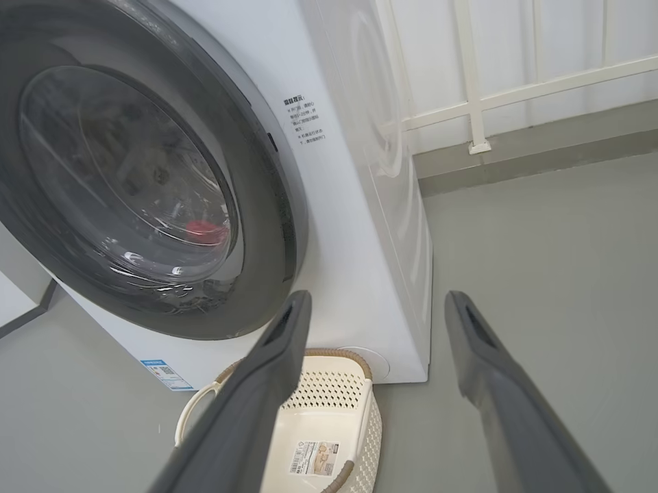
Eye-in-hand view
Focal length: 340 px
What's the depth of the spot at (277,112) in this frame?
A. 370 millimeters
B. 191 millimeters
A.
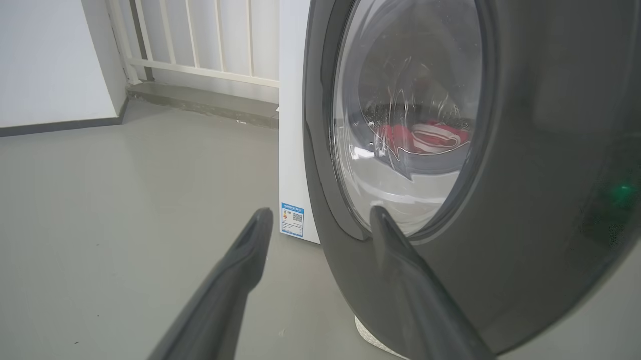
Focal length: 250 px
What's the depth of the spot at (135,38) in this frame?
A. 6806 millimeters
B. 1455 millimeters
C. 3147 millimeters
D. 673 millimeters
B.
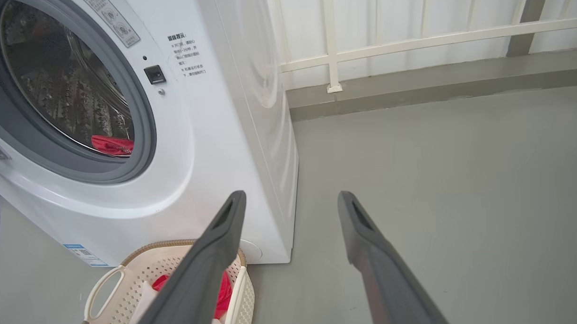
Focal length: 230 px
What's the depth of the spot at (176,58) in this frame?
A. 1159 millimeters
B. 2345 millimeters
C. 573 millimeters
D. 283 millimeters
D.
